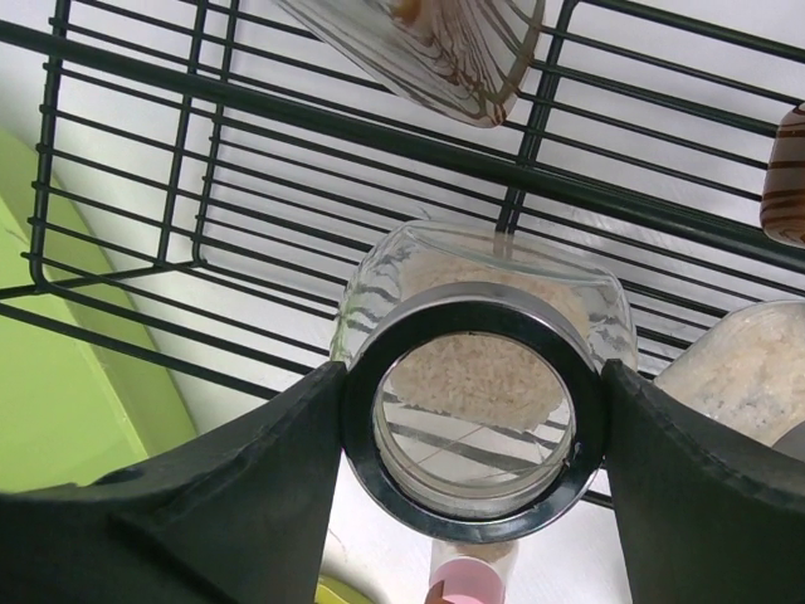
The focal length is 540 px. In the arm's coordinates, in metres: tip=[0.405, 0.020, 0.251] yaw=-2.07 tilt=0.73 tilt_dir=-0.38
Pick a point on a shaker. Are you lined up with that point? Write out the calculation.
Shaker: at (784, 374)
Going straight down, the gripper lands at: (516, 279)
Error right in the image ~ 0.090 m
Error up in the image ~ -0.004 m
Image right, in the arm's axes = (cos(yaw), sin(yaw)) = (cos(-2.07), sin(-2.07)) = (-0.479, -0.878)
Image up, in the arm's axes = (-sin(yaw), cos(yaw)) = (0.878, -0.479)
Move = error right * image right + error up * image up = 0.090 * (-0.479, -0.878) + (-0.004) * (0.878, -0.479) = (-0.047, -0.077) m
New position = tip + move = (0.405, 0.020) + (-0.047, -0.077) = (0.358, -0.057) m
Distance to move = sqrt((-0.047)**2 + (-0.077)**2) = 0.090 m
Lined up (within 0.02 m)? 0.090 >= 0.02, so no
